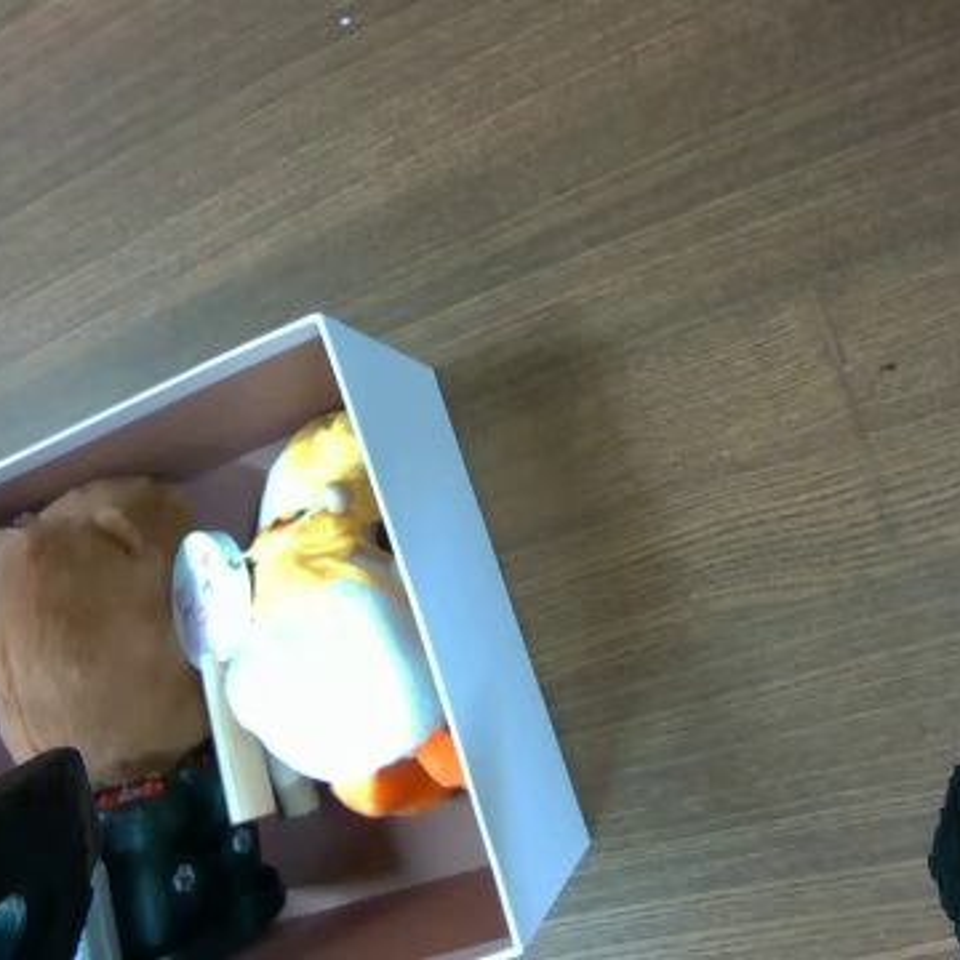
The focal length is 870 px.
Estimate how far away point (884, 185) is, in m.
0.307
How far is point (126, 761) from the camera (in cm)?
29.1
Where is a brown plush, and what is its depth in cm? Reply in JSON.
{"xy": [92, 681], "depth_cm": 28.5}
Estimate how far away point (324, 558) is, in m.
0.287
